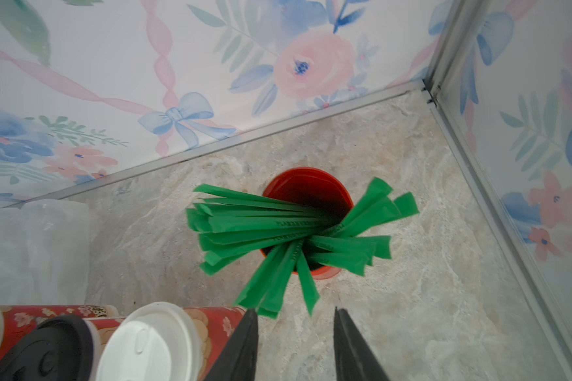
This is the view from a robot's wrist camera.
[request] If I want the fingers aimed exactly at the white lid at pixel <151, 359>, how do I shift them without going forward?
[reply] 12.0 cm to the left, 10.1 cm down
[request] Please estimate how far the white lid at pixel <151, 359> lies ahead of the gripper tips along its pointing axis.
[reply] 4.0 cm
